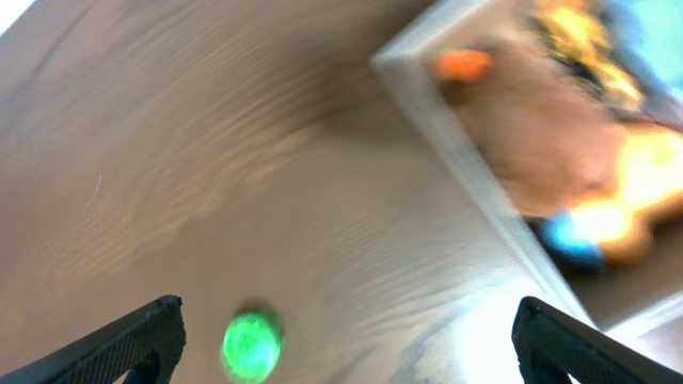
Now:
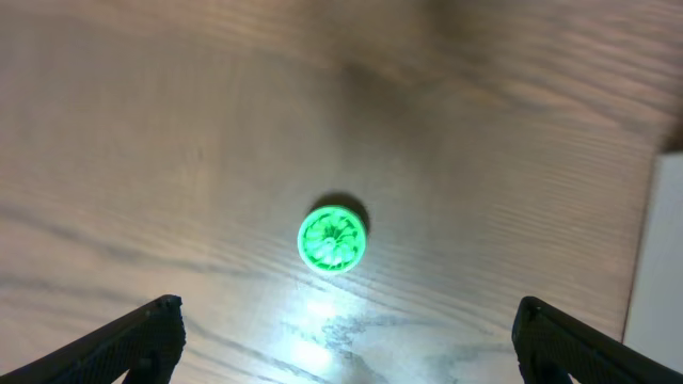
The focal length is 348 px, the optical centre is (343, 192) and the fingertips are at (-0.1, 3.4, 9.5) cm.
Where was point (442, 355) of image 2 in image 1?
[399, 368]
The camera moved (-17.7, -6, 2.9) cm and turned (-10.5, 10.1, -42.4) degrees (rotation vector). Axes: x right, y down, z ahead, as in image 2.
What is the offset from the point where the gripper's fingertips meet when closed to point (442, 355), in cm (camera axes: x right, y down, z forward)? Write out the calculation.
Match in image 1: (399, 368)
Lens distortion: small
Corrected for the turn = (399, 368) rotated by (10.5, -10.1, 42.4) degrees = (237, 272)
Disparity in x = 237 − 442 = -205 px
Pixels from centre = 237 − 343 = -106 px
Depth = (focal length × move right − pixels from centre × move ahead) ÷ disparity = (348 × (-17.7) − (-106) × 2.9) ÷ (-205) = (-6159.6 − (-307.4)) ÷ (-205) = -5852.2 ÷ (-205) = 28.5 cm
Right of the camera ≈ 8.1 cm
Down from the camera ≈ 13.5 cm
From the fingertips = (right, down, depth) − fingertips = (8.1, 13.5, 28.5) − (-0.1, 3.4, 9.5) = (8.2, 10.1, 19.0) cm
Between the fingers? no
